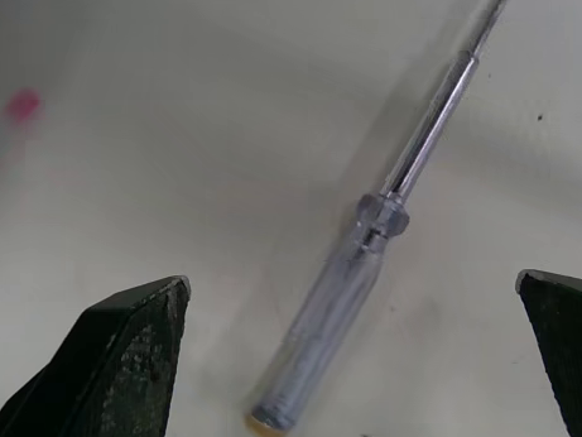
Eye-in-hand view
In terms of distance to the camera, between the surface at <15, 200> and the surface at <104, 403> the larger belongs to the surface at <15, 200>.
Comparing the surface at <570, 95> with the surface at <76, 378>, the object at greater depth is the surface at <570, 95>.
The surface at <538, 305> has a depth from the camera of 9.3 centimeters.
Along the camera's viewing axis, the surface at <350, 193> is 12.5 centimeters out.
